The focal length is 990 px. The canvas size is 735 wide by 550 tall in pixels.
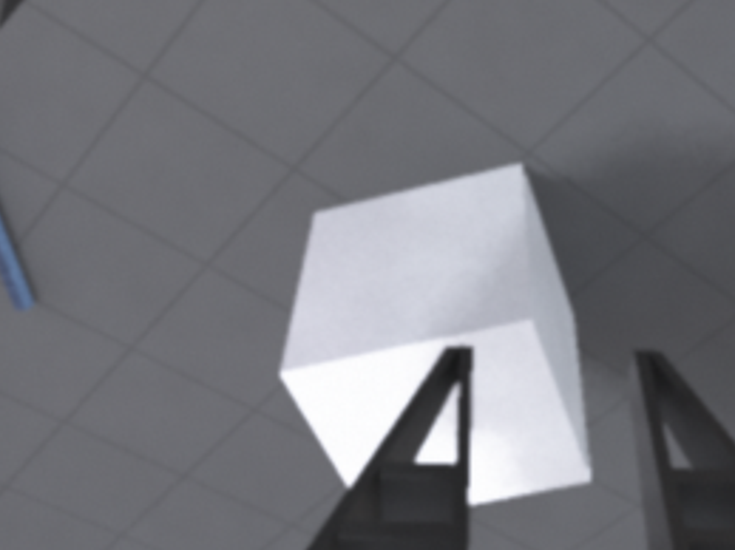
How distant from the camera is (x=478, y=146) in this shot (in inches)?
5.98

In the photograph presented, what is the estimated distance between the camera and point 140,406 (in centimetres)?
19.9

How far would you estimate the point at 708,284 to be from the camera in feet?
0.546

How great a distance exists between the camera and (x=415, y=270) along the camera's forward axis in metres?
0.143

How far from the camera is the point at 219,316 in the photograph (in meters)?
0.181

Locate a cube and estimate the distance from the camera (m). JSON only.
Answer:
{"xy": [427, 299], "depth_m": 0.138}
